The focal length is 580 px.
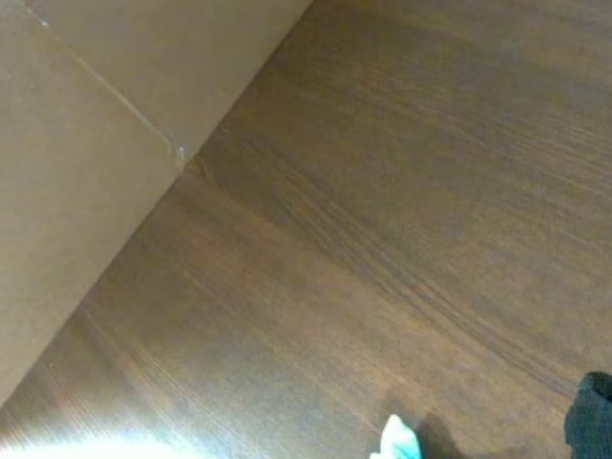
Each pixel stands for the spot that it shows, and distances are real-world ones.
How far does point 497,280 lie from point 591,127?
166mm

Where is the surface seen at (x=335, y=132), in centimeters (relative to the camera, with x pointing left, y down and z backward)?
(-3.1, -10.5, -62.4)

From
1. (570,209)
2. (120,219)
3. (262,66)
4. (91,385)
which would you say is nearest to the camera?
(570,209)

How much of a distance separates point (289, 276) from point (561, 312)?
0.807 ft

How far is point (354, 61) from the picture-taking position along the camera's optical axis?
0.655m

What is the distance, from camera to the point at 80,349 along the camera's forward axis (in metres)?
0.638

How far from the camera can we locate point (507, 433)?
17.75 inches

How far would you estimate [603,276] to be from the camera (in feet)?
1.538

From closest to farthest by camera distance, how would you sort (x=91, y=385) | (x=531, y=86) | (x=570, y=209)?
(x=570, y=209)
(x=531, y=86)
(x=91, y=385)

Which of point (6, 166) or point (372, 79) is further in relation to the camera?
point (372, 79)

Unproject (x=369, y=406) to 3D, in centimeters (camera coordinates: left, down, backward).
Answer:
(-5.3, 14.9, -49.7)

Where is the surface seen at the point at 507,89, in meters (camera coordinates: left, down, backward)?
(-0.198, -0.138, -0.567)

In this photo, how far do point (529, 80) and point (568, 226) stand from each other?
6.24 inches

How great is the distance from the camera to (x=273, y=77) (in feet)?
2.269

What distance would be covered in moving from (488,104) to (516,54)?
64 millimetres

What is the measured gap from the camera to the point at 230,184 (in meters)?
0.650

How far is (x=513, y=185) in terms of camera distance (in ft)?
1.727

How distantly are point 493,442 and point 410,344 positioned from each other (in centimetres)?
9.9

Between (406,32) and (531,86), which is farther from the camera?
(406,32)

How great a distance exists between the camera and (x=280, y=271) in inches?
22.89

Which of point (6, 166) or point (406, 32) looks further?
point (406, 32)

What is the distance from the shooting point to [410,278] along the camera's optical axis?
0.528 metres

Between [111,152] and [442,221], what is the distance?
0.346 meters
